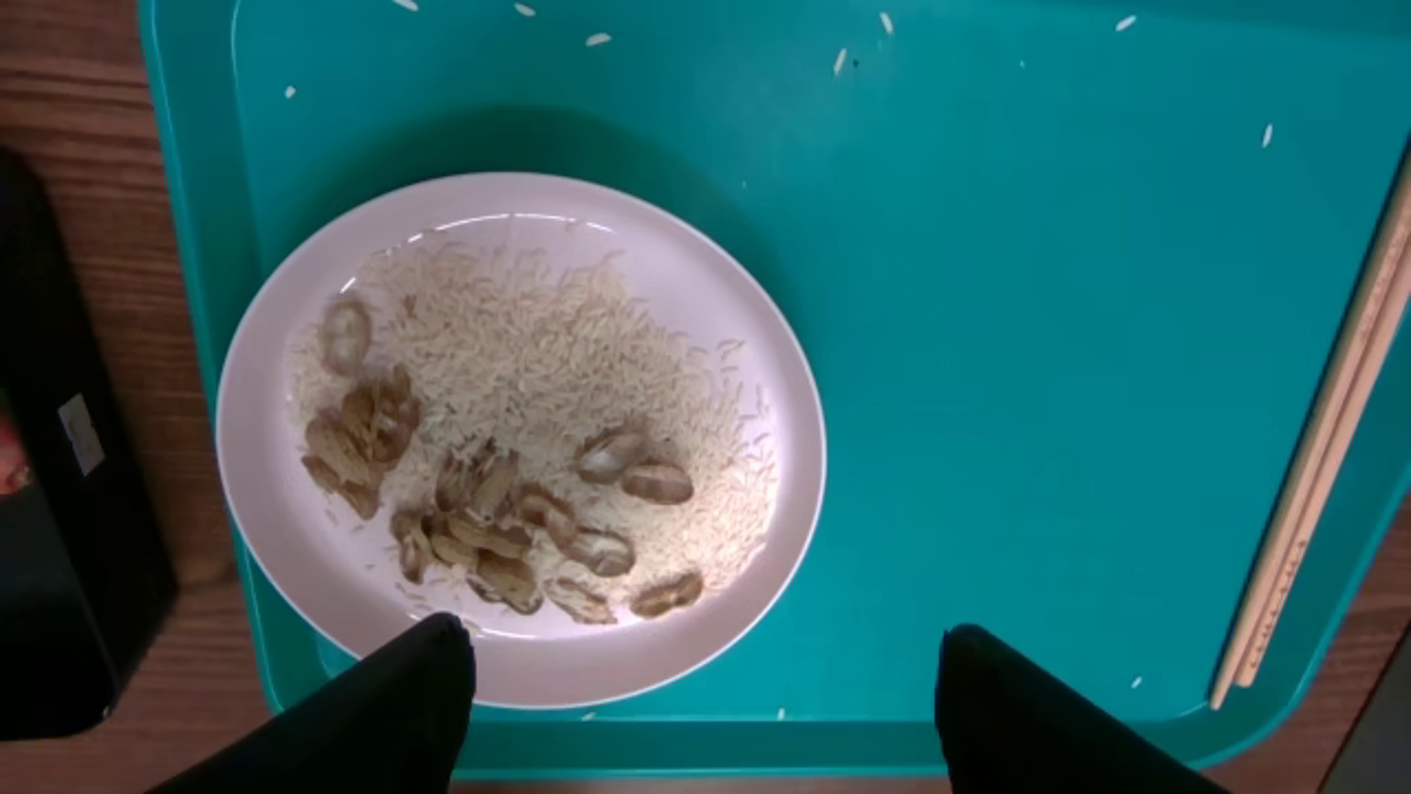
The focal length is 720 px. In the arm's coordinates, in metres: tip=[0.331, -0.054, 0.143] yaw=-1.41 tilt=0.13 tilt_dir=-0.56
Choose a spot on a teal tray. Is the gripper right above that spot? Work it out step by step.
Teal tray: at (1054, 265)
Spot straight below the gripper: (667, 349)
Error right in the image ~ 0.127 m
Error up in the image ~ 0.025 m
Image right, in the arm's axes = (cos(yaw), sin(yaw)) = (cos(-1.41), sin(-1.41)) = (0.160, -0.987)
Image up, in the arm's axes = (-sin(yaw), cos(yaw)) = (0.987, 0.160)
Move = error right * image right + error up * image up = 0.127 * (0.160, -0.987) + 0.025 * (0.987, 0.160) = (0.045, -0.121) m
Goal = tip + move = (0.331, -0.054) + (0.045, -0.121) = (0.376, -0.175) m
Length of the move = sqrt(0.045**2 + (-0.121)**2) = 0.129 m
Lined up (within 0.02 m)? 0.129 >= 0.02, so no
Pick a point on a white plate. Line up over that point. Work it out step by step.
White plate: at (556, 664)
Spot straight below the gripper: (667, 349)
Error right in the image ~ -0.042 m
Error up in the image ~ -0.120 m
Image right, in the arm's axes = (cos(yaw), sin(yaw)) = (cos(-1.41), sin(-1.41)) = (0.160, -0.987)
Image up, in the arm's axes = (-sin(yaw), cos(yaw)) = (0.987, 0.160)
Move = error right * image right + error up * image up = -0.042 * (0.160, -0.987) + (-0.120) * (0.987, 0.160) = (-0.125, 0.022) m
Goal = tip + move = (0.331, -0.054) + (-0.125, 0.022) = (0.206, -0.032) m
Length of the move = sqrt((-0.125)**2 + 0.022**2) = 0.127 m
Lined up to begin with (within 0.02 m)? 0.127 >= 0.02, so no
